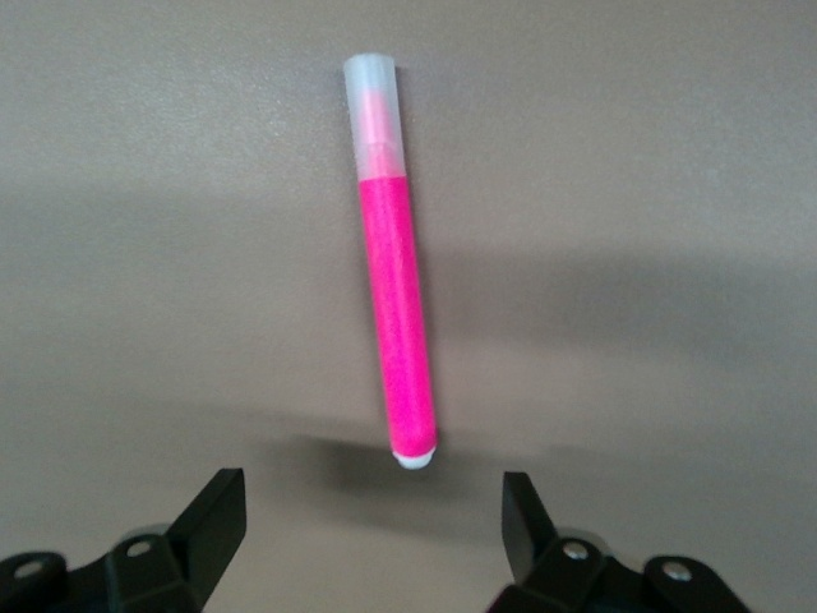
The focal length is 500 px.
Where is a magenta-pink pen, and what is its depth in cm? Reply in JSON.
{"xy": [370, 73], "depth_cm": 14.3}
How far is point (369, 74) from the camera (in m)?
0.14
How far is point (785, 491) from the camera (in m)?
0.17
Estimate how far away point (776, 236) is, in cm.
15.6
